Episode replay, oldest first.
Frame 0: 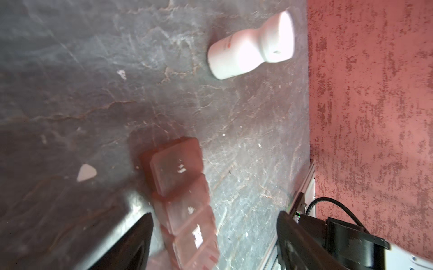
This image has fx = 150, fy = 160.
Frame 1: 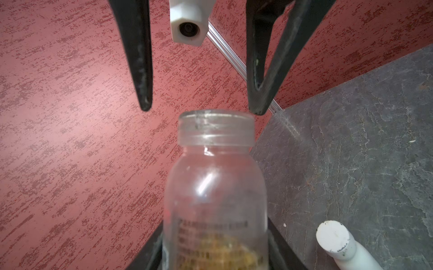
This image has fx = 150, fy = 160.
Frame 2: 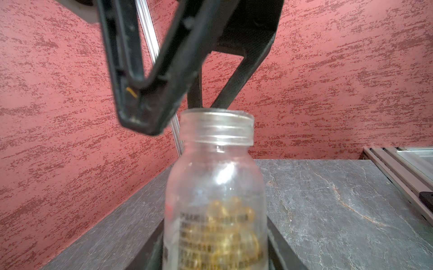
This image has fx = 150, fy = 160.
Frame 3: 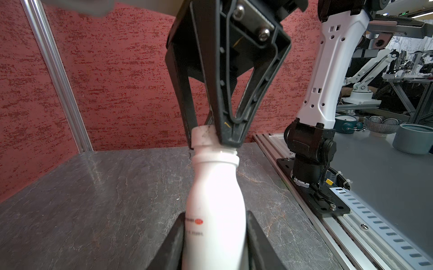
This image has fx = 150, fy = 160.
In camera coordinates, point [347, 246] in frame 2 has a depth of twenty-five centimetres.
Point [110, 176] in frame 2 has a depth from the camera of fifty centimetres.
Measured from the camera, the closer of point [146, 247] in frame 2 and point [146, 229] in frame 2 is point [146, 247] in frame 2.
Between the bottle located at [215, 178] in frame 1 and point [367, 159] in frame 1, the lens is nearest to the bottle located at [215, 178] in frame 1.
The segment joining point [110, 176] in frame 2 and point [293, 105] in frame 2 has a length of sixty-six centimetres.
